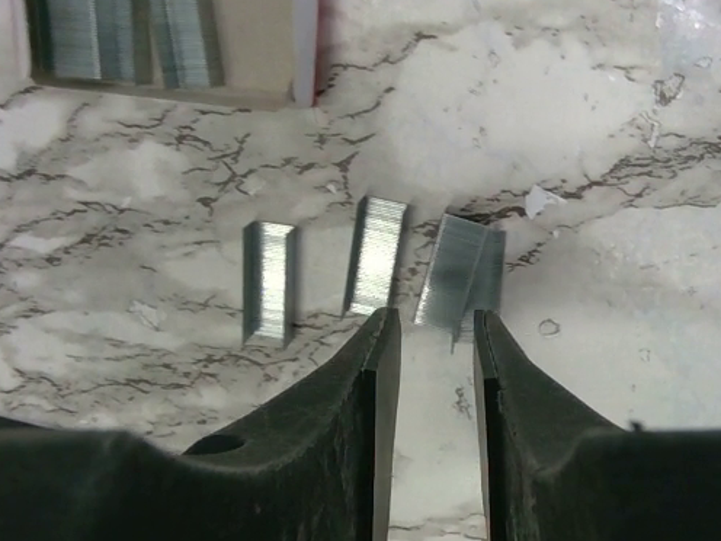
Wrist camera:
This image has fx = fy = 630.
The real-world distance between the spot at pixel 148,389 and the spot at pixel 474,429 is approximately 10 cm.
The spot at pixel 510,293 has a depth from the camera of 17 cm.
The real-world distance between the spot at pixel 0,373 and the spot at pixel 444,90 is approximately 17 cm.
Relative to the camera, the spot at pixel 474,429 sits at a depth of 19 cm.
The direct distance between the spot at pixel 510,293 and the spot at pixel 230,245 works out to 8 cm.
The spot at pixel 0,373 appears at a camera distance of 23 cm.
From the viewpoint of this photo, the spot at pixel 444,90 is 16 cm away.
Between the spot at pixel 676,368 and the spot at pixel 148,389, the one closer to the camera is the spot at pixel 676,368.
